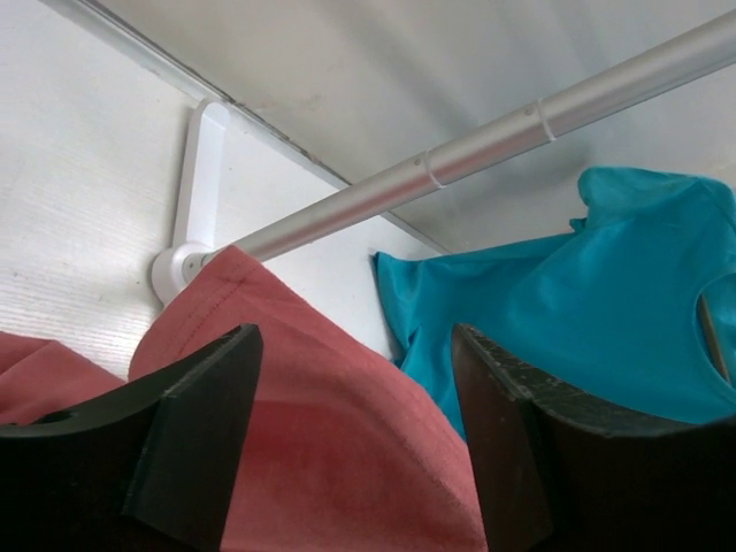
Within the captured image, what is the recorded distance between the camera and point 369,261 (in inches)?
24.82

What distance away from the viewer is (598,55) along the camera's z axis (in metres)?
0.495

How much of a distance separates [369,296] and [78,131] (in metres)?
0.370

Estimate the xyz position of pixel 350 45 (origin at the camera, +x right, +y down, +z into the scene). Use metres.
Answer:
(-0.022, -0.248, 0.467)

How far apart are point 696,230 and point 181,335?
1.938ft

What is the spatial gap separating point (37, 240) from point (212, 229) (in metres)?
0.133

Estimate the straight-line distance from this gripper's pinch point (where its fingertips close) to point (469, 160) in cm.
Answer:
13.4

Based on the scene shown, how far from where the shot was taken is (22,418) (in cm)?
24.6

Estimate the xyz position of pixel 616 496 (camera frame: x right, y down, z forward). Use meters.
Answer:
(0.031, 0.027, 0.055)

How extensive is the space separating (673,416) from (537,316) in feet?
0.626

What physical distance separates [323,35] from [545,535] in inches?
19.15

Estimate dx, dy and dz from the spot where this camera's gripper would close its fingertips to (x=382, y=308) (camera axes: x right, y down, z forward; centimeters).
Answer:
(2.1, 2.0, 47.5)

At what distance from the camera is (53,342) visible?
11.17 inches

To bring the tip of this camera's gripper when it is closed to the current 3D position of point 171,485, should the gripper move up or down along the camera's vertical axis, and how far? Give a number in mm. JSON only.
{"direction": "down", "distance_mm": 22}

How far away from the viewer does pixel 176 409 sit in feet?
0.283

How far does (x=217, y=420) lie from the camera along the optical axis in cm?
10.9

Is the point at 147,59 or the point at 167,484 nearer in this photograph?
the point at 167,484

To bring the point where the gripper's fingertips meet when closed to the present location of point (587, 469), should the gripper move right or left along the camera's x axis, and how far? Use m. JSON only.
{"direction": "right", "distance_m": 0.034}

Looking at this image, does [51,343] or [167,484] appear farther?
[51,343]

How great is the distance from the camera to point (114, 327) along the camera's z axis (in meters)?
0.341

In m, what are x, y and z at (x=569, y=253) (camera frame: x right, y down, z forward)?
(0.267, -0.039, 0.602)

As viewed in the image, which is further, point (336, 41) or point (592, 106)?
point (336, 41)

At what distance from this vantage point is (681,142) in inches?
25.15

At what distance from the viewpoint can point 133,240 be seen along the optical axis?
1.217ft

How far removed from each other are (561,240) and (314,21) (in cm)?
42.8

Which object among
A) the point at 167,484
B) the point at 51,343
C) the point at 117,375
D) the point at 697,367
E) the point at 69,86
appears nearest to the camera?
the point at 167,484

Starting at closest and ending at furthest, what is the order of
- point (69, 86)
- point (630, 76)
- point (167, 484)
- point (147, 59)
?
point (167, 484)
point (630, 76)
point (69, 86)
point (147, 59)
